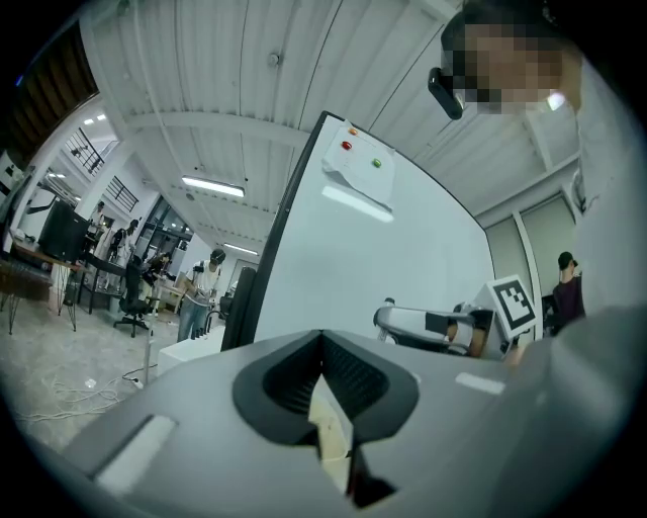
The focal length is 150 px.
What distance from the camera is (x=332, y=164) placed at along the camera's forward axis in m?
0.310

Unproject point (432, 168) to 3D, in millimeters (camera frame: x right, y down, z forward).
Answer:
(1299, -1075, 1435)

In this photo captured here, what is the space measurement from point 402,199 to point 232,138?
2.197m

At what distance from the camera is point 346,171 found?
326 mm

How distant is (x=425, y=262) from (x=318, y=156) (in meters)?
0.365

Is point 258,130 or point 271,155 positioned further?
point 271,155

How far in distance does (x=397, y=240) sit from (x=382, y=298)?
0.143 m

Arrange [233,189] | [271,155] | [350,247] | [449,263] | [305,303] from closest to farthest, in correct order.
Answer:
[305,303]
[350,247]
[449,263]
[271,155]
[233,189]

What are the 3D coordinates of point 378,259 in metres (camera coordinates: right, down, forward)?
(0.110, 0.002, 0.293)

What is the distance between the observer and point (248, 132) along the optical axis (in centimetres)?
122.8

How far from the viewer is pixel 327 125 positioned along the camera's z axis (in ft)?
1.200

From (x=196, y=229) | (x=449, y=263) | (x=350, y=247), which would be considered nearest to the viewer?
(x=350, y=247)

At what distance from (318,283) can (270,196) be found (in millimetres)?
2670

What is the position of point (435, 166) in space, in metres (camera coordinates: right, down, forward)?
(1.318, -1.084, 1.395)

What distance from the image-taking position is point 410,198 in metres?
0.397

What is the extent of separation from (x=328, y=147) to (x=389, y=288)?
36.4 cm

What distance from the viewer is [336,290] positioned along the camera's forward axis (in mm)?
246

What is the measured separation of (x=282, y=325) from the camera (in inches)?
8.01

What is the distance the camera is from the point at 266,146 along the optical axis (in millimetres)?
1573

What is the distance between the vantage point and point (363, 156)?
371mm

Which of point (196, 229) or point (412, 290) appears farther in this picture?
point (196, 229)

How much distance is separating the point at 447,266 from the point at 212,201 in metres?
3.749

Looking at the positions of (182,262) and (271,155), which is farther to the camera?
(182,262)
